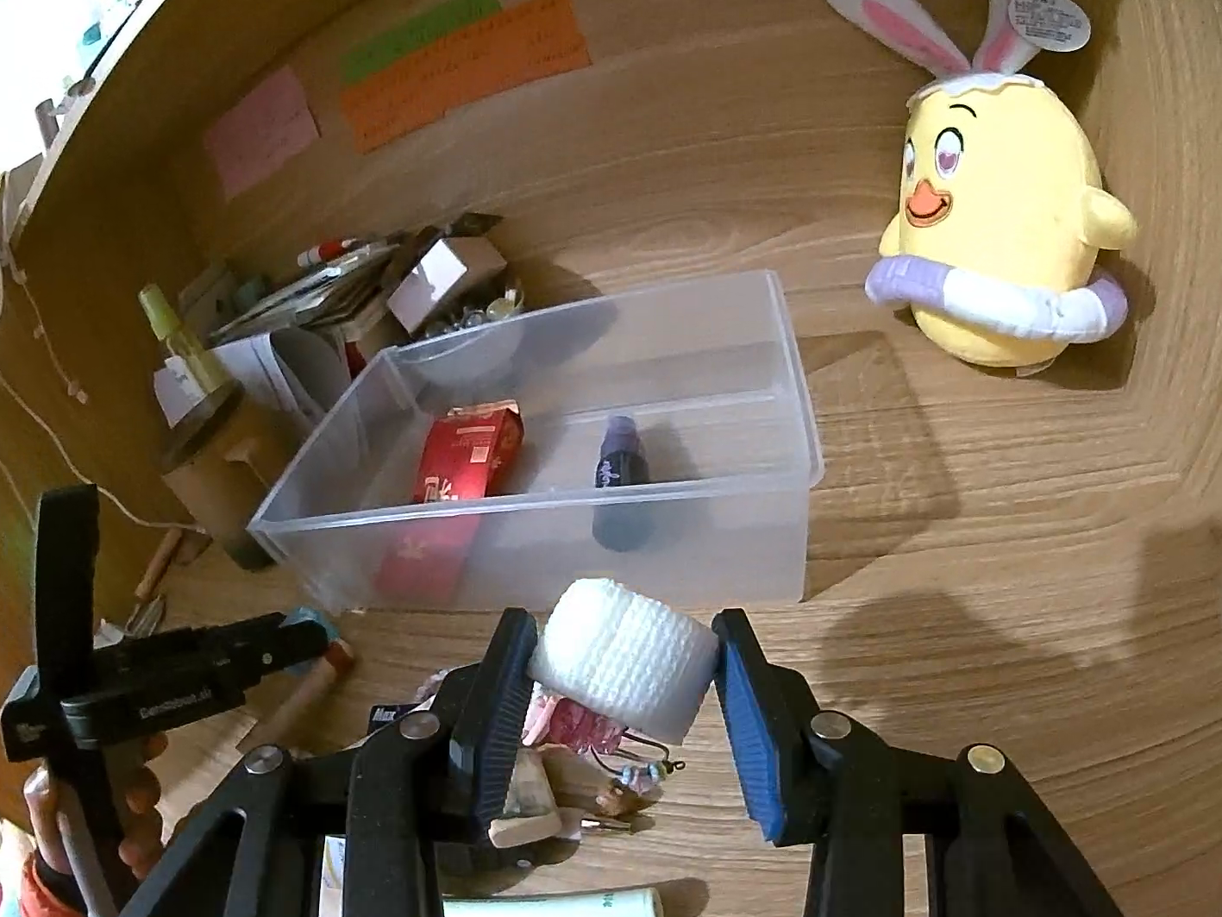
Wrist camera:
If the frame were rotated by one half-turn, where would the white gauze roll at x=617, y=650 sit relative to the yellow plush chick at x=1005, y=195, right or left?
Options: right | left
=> right
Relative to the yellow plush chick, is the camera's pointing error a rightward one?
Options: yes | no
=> no
